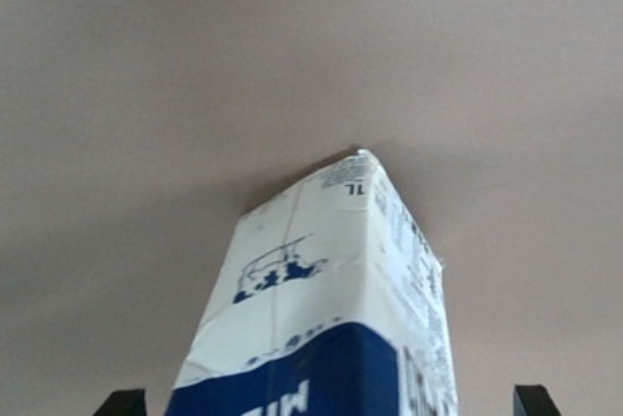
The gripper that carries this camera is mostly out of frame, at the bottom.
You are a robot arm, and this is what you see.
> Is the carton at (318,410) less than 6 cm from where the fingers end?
Yes
